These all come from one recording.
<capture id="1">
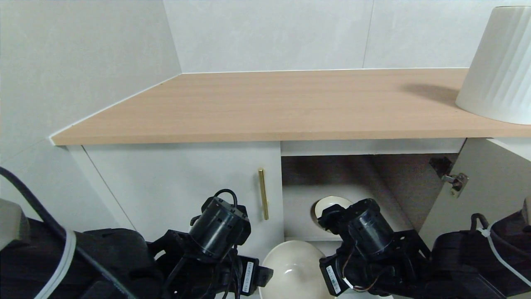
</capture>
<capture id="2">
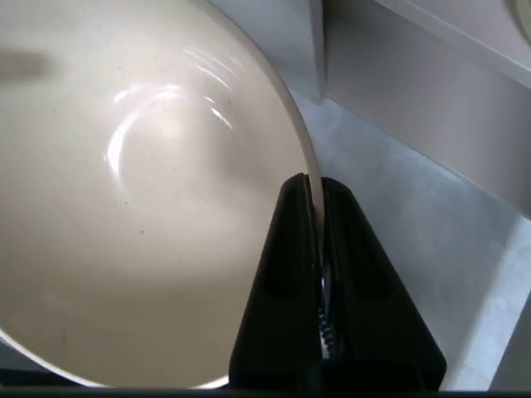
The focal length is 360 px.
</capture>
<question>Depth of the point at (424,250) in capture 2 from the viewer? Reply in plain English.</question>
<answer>Depth: 62 cm.</answer>
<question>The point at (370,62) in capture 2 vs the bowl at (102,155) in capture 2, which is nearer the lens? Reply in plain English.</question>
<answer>It's the bowl at (102,155) in capture 2.</answer>
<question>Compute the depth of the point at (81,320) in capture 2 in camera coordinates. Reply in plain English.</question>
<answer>The camera is 18 cm from the point at (81,320) in capture 2.</answer>
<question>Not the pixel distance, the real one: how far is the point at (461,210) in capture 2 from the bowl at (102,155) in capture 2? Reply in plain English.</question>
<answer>Roughly 59 cm in a straight line.</answer>
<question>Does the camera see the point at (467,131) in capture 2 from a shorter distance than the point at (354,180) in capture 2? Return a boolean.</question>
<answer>true</answer>
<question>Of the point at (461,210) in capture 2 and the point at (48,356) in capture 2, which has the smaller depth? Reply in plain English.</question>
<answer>The point at (48,356) in capture 2 is closer to the camera.</answer>
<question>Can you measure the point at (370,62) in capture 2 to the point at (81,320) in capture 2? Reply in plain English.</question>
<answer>About 49 cm apart.</answer>
